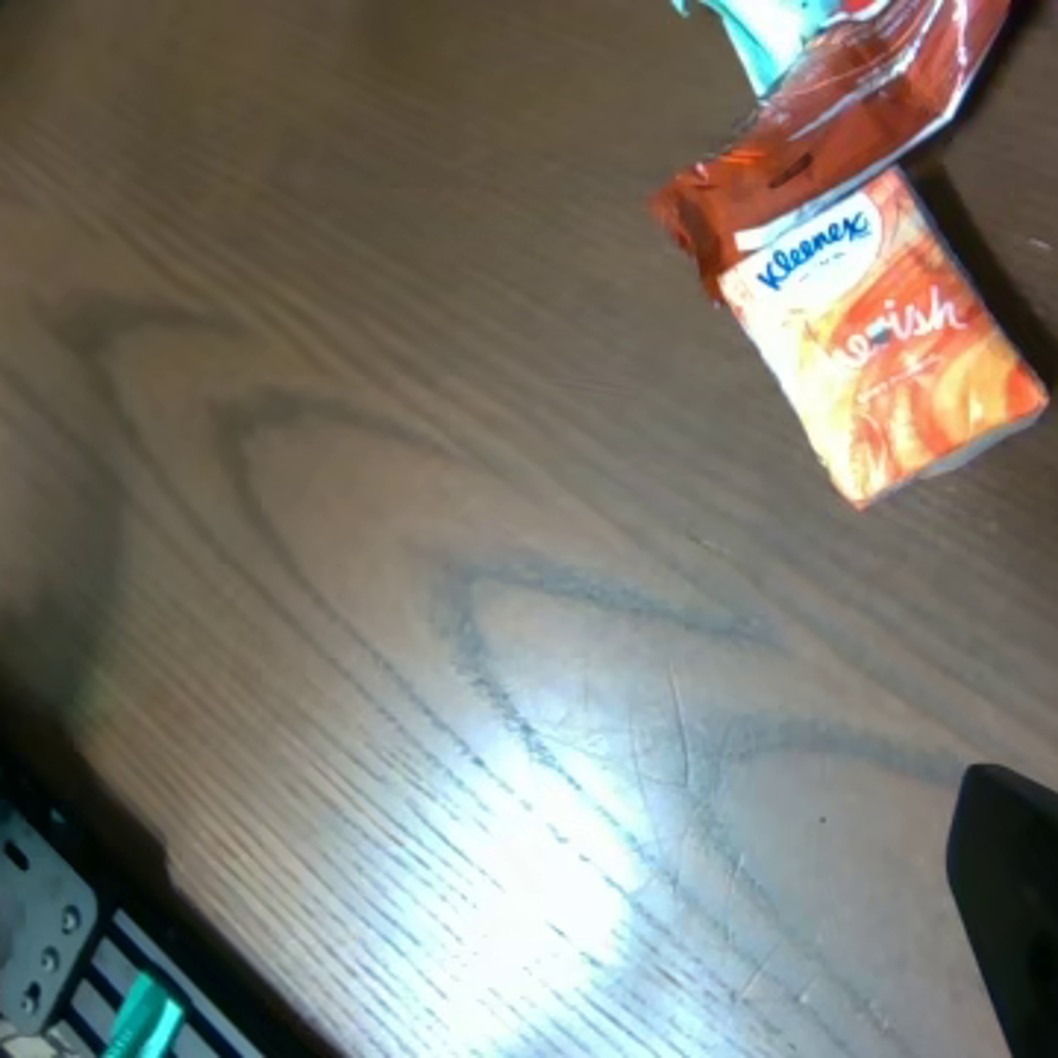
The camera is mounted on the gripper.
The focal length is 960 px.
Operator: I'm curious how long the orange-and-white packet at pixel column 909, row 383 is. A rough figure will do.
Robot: 75 millimeters
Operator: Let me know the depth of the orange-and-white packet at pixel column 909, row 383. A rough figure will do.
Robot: 236 millimeters
